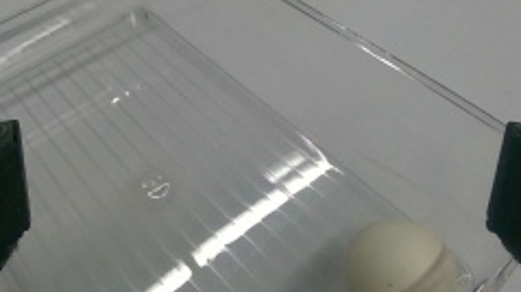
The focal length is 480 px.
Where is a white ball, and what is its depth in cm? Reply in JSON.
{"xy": [400, 266], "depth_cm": 16.8}
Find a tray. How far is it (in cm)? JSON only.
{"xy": [236, 134], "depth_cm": 25.9}
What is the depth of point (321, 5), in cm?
32.8
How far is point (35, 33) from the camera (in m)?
0.324
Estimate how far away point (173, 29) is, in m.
0.318
